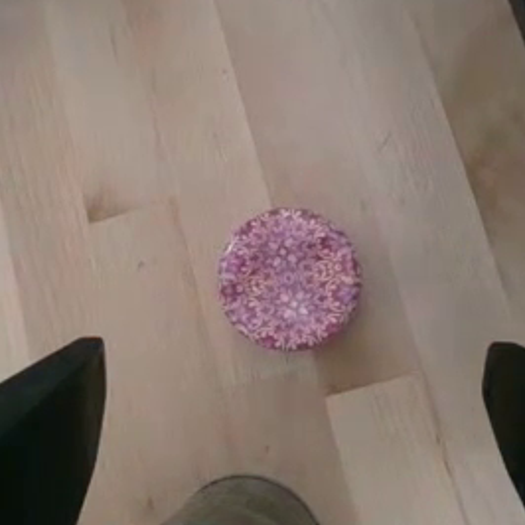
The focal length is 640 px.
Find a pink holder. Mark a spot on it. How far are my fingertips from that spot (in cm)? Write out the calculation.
Where the fingertips would meet: pixel (304, 370), depth: about 10.9 cm
Pink holder: pixel (291, 279), depth: about 27.3 cm
Forward = object depth - fingertip depth = 27.3 - 10.9 = 16.4 cm
Right of the fingertips: about 1.0 cm
Down from the fingertips: about -1.1 cm
Total distance = sqrt(forward^2 + right^2 + down^2) = sqrt(16.4^2 + 1.0^2 + (-1.1)^2) = 16.5 cm
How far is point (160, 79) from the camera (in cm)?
33.8
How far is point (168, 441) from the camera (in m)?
0.313
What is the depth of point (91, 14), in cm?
35.0
